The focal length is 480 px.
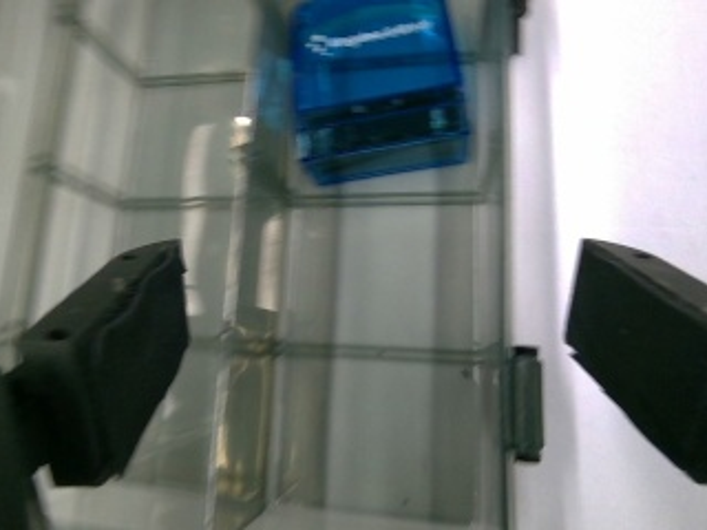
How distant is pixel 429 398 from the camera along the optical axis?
141 millimetres

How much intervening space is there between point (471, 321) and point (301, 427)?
2.39 inches

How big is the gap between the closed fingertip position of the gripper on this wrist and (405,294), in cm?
3.7

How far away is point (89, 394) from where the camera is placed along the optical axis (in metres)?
0.064

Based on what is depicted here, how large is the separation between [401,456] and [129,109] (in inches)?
6.19

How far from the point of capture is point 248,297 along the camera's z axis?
0.156 metres

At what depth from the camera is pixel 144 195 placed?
17.2 cm

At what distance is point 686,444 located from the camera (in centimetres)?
7.0

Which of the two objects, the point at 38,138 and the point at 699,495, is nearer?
the point at 699,495

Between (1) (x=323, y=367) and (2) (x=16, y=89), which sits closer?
(1) (x=323, y=367)

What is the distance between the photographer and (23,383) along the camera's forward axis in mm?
63

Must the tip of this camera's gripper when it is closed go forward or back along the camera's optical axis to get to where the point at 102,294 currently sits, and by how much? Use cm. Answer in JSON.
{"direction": "back", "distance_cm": 3.6}

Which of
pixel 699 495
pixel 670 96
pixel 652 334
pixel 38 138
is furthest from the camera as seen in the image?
pixel 38 138

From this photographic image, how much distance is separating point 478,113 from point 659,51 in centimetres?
5.8

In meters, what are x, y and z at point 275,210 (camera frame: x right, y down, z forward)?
(-0.025, -0.018, 0.154)

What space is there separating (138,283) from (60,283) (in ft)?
0.377

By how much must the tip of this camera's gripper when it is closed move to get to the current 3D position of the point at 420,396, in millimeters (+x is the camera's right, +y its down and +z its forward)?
(12, 32, 29)

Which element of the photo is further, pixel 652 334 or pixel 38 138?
pixel 38 138

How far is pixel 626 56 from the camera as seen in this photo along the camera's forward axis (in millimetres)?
151

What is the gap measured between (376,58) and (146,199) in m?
0.095

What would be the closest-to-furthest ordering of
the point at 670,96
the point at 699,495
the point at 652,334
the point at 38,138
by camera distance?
1. the point at 652,334
2. the point at 699,495
3. the point at 670,96
4. the point at 38,138

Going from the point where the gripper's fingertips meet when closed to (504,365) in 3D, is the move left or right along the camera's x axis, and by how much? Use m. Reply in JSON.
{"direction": "right", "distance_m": 0.025}

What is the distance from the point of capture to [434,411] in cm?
14.0

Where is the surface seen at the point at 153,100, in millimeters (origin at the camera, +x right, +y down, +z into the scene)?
(-76, -63, 179)

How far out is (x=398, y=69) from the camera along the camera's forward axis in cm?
13.9

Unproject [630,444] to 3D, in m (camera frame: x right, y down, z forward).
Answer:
(0.075, 0.049, 0.130)
